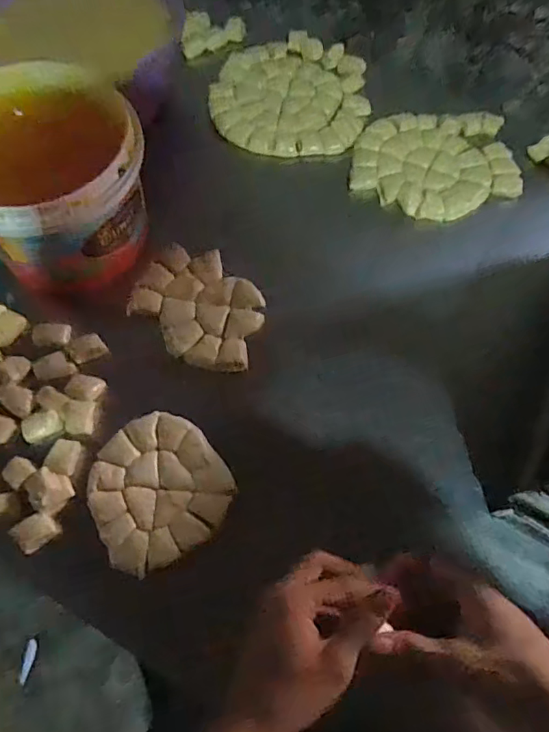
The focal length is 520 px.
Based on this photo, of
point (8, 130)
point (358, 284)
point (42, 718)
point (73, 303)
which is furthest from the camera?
point (42, 718)

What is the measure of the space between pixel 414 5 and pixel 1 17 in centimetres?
78.6

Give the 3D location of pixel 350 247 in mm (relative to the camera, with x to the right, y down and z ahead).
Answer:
(110, -172, 763)

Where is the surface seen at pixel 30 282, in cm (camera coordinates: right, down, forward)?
(-30.4, -10.3, 65.3)

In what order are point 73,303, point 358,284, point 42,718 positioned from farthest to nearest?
1. point 42,718
2. point 358,284
3. point 73,303

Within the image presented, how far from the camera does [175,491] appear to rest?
55.7 centimetres

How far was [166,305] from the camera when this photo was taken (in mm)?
654

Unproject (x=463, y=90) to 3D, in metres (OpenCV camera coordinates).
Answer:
(0.408, -0.596, 1.135)

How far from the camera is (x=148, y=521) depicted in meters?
0.543

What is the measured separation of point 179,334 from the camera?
2.101 feet

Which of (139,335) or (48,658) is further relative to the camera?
(48,658)

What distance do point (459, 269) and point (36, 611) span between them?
142.9cm

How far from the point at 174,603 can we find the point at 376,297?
1.615 feet

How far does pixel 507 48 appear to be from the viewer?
1043 mm

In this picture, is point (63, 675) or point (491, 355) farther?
point (63, 675)

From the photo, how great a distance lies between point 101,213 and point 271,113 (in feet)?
1.155

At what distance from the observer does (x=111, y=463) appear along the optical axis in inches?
22.25

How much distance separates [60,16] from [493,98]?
86.7cm

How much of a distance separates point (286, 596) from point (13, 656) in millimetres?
1380

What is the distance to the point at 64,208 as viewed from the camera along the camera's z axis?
0.532 m

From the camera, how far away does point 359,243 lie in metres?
0.758

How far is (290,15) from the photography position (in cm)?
117.1

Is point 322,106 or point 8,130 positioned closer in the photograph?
point 8,130
